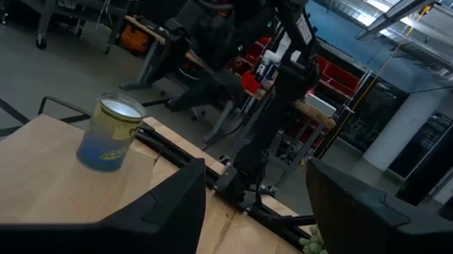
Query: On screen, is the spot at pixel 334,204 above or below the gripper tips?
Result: below
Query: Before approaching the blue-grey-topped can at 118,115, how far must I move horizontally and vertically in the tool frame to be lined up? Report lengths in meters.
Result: 0.171 to the left, then 0.060 down
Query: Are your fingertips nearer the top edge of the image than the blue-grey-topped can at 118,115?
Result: no
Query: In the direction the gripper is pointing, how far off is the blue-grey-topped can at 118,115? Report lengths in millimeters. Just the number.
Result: 264
